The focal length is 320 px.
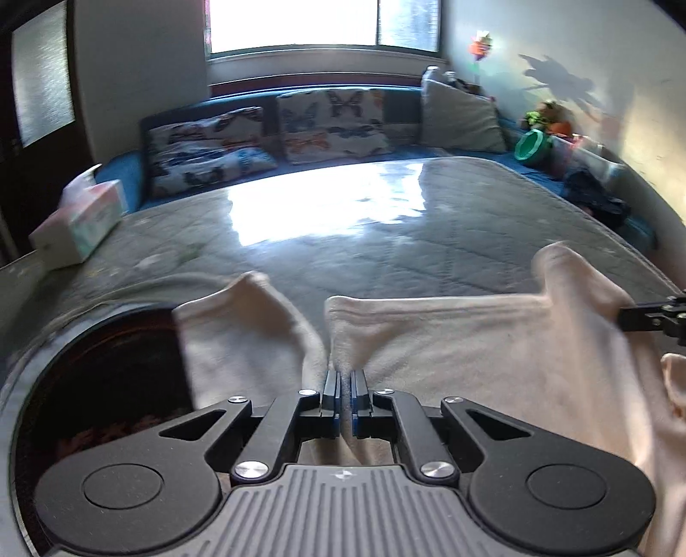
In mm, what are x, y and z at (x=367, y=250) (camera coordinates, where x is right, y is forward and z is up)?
(20, 286, 46)

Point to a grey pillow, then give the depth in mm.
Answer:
(459,116), 1741 mm

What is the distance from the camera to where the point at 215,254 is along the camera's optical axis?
283 mm

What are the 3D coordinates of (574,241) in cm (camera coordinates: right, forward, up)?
(29.0, 32.0, 7.5)

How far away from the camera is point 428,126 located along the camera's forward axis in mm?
1782

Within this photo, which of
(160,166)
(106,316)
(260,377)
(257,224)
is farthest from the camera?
(160,166)

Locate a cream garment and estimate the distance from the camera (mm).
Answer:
(472,343), 196 mm

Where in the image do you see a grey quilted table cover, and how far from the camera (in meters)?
(343, 249), 0.287 meters

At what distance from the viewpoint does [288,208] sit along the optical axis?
13.81 inches

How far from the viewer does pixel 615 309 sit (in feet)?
0.645

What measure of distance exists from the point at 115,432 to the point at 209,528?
0.549ft

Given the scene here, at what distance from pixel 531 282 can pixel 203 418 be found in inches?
10.91

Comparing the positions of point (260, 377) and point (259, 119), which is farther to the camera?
point (259, 119)

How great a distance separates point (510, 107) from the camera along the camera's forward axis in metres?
1.898

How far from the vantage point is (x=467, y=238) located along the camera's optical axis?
305 millimetres

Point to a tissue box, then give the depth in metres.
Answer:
(82,223), 0.267 metres

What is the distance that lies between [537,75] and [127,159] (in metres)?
2.638

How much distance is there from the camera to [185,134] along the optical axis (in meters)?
1.307

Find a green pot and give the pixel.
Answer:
[532,148]

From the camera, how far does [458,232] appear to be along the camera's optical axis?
1.033ft

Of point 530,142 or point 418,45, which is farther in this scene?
point 418,45

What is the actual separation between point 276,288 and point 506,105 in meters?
2.626
